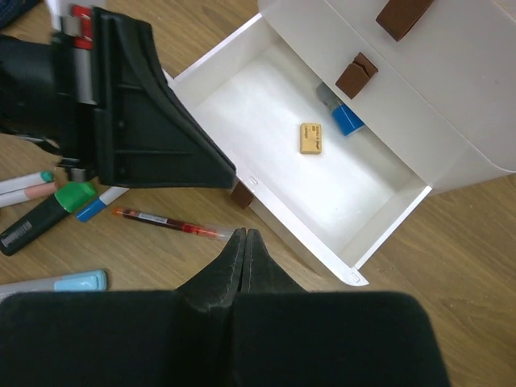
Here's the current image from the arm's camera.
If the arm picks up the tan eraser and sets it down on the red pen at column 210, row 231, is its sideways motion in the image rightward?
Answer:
no
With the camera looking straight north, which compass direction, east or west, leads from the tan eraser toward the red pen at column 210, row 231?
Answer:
west
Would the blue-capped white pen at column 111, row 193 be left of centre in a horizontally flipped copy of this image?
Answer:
no
